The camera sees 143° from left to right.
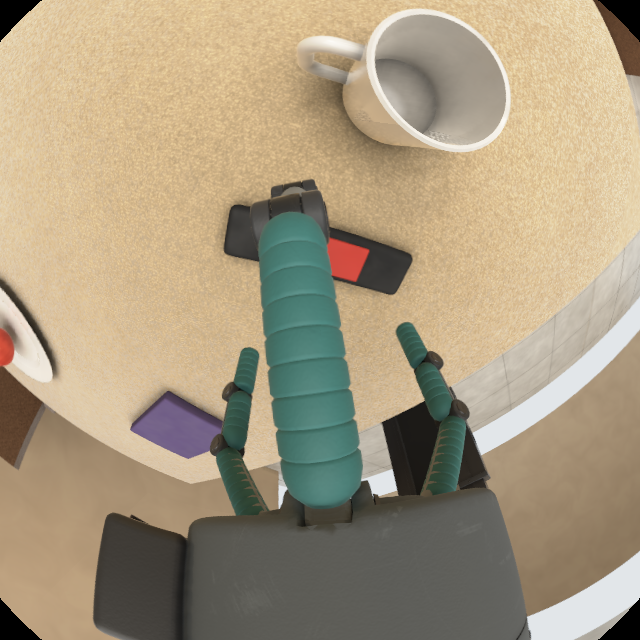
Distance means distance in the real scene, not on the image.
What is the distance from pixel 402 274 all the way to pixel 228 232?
0.557 ft

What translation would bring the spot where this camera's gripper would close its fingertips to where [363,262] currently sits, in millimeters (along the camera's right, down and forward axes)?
(41, -42, 54)

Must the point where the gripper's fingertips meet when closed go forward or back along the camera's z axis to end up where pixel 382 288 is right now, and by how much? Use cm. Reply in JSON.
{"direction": "forward", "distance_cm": 7.6}

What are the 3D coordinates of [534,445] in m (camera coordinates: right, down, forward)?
(3.270, 1.913, 2.583)

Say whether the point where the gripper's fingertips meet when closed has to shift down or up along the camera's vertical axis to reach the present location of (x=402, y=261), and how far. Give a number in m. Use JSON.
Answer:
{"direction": "up", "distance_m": 0.045}

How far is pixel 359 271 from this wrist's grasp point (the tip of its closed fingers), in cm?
7.8

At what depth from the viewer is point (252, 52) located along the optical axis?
0.388 feet

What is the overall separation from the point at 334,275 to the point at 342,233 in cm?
4.0

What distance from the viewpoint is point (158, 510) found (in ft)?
4.114

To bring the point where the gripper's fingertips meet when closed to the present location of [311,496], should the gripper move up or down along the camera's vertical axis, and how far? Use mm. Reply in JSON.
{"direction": "down", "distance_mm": 42}

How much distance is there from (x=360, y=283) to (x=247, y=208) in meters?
0.127

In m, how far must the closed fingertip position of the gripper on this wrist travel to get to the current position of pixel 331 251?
0.068

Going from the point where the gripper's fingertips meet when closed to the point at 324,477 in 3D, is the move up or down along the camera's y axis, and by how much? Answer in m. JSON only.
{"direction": "down", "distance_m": 0.038}

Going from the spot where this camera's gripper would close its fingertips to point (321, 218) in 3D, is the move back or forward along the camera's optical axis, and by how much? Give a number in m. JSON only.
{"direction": "back", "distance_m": 0.121}

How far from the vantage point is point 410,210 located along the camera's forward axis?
0.216 meters

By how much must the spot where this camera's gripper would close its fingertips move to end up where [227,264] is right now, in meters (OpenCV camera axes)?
(-0.091, -0.044, 0.063)

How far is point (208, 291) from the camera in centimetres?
25.5

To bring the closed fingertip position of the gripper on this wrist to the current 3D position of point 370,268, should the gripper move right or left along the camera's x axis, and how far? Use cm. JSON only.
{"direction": "right", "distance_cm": 4.9}

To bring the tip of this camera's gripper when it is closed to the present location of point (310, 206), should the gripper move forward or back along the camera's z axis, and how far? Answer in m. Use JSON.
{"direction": "back", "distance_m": 0.121}

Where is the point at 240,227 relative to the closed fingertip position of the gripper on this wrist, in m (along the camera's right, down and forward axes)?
(-0.068, -0.068, 0.028)
